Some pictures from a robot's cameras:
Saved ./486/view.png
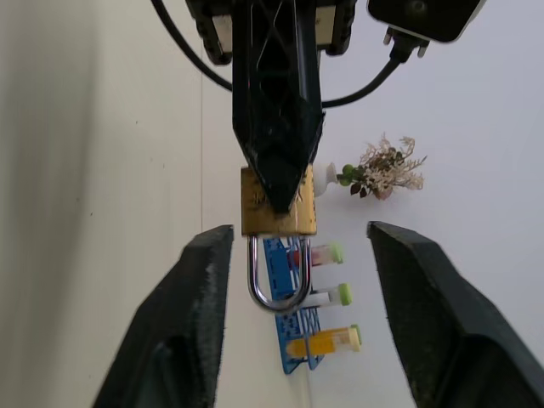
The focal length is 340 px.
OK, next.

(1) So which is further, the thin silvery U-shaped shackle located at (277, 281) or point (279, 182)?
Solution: The thin silvery U-shaped shackle located at (277, 281).
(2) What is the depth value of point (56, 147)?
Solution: Roughly 205 mm.
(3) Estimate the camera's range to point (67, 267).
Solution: Roughly 193 mm.
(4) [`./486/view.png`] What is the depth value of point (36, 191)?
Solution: Roughly 185 mm.
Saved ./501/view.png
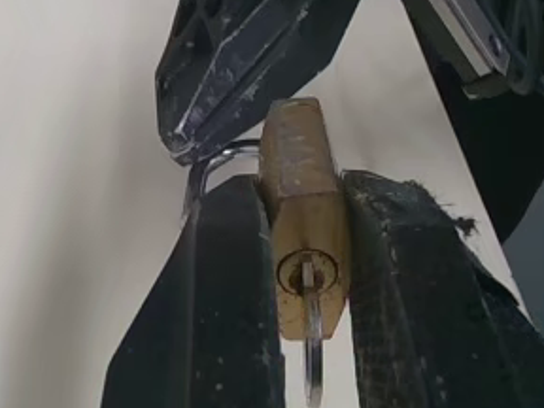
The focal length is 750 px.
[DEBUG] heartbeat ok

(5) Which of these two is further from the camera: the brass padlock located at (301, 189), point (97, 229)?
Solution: Point (97, 229).
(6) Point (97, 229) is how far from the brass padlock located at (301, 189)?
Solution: Roughly 221 mm.
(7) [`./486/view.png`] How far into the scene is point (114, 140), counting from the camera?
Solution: Roughly 258 mm.
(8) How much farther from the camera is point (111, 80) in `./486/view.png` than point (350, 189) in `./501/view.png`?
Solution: 173 mm.
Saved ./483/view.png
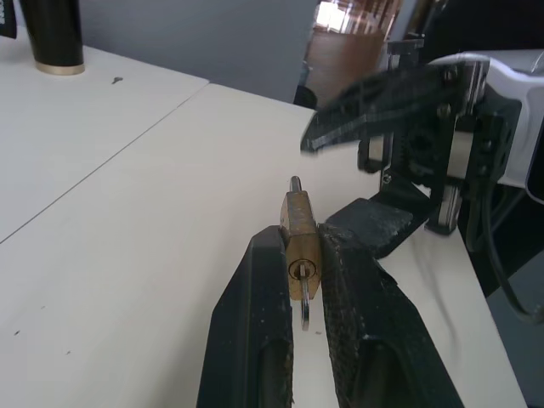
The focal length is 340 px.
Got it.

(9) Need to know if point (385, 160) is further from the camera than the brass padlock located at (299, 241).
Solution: Yes.
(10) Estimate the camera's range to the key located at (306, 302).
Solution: Roughly 92 mm.
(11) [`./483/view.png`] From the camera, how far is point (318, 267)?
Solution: Roughly 96 mm.
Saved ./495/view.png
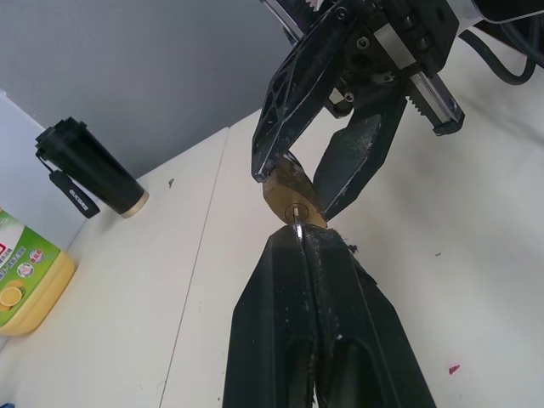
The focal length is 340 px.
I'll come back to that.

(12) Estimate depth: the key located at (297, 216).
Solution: Roughly 105 mm.
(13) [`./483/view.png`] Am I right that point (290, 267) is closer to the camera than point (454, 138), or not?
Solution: Yes.
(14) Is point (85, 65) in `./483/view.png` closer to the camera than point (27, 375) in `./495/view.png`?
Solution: No.
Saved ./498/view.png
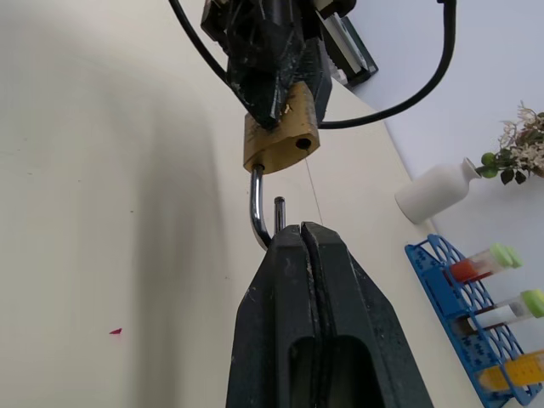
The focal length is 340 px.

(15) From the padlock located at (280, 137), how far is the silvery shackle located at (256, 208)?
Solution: Roughly 26 mm.
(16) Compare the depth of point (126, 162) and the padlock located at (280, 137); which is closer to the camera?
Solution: The padlock located at (280, 137).
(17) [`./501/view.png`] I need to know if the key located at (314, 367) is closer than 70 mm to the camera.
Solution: No.
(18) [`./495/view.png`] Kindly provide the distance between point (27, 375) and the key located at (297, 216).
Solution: Roughly 503 mm.
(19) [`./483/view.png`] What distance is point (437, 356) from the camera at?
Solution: Roughly 59 mm.
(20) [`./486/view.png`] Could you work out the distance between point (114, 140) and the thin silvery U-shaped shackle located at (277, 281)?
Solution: Roughly 360 mm.
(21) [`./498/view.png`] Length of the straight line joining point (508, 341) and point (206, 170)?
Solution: Roughly 519 mm.
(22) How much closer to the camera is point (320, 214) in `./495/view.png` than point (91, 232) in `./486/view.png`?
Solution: 105 mm.
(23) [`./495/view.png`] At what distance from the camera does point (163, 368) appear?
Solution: Roughly 301 mm.
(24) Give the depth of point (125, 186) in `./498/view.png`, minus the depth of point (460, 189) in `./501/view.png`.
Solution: -132 mm.
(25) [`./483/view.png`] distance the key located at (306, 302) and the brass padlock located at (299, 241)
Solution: Roughly 17 mm.
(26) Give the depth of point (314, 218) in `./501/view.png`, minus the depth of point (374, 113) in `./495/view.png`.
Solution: -43 mm.
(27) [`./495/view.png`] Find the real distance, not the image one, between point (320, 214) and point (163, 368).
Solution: Roughly 264 mm.
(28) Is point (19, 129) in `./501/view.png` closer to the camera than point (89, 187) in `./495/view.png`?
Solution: Yes.
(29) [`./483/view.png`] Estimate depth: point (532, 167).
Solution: Roughly 133 mm.
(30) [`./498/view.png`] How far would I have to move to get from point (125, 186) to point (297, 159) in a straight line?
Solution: Roughly 172 mm.
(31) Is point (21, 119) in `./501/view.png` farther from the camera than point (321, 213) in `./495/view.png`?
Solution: Yes.
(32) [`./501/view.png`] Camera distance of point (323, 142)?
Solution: Roughly 110 mm.
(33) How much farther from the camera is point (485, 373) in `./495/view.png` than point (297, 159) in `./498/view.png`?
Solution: 52 mm.
